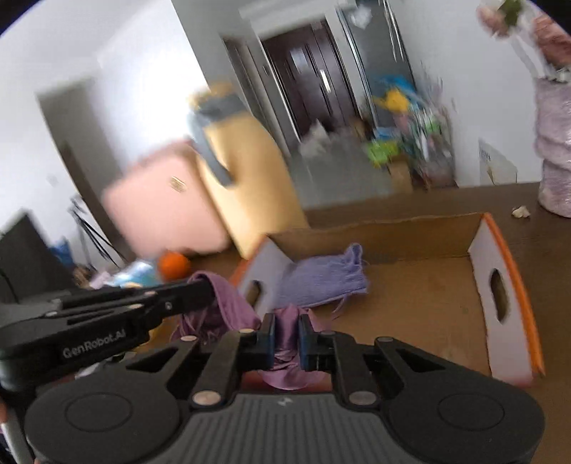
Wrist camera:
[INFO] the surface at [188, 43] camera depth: 184.9 cm
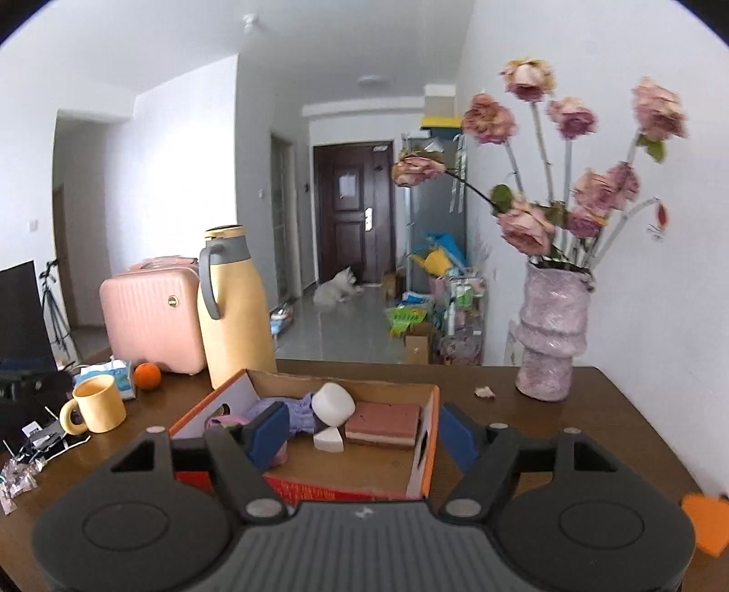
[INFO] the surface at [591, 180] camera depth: 34.1 cm
